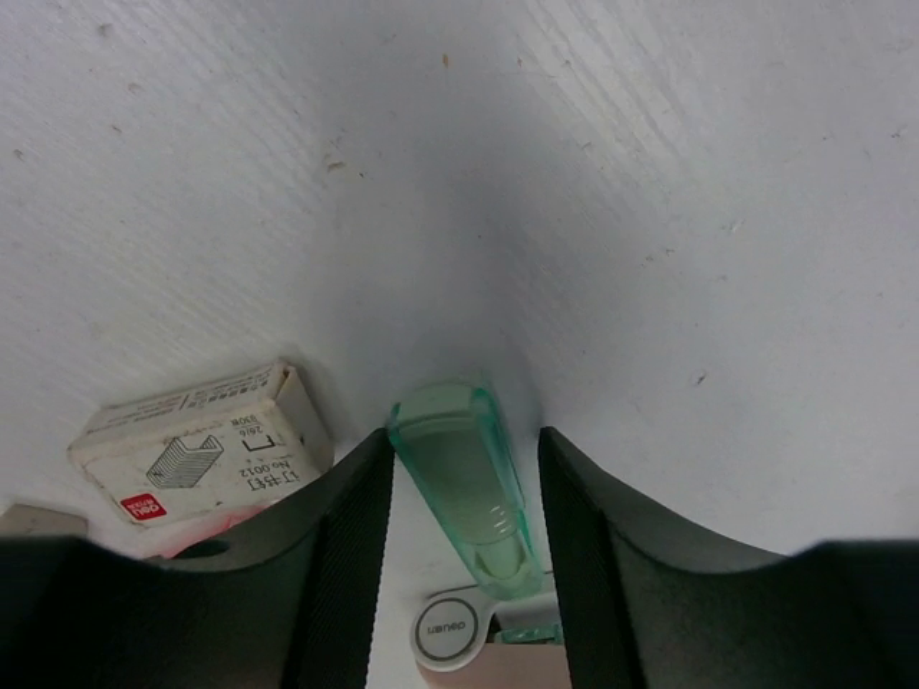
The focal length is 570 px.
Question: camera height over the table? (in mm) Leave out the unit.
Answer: 111

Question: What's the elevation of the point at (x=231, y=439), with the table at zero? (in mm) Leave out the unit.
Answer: 16

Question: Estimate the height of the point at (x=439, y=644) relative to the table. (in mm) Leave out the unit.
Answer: 18

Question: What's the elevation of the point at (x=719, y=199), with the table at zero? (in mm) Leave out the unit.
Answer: 0

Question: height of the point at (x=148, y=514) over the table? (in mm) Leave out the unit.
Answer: 16

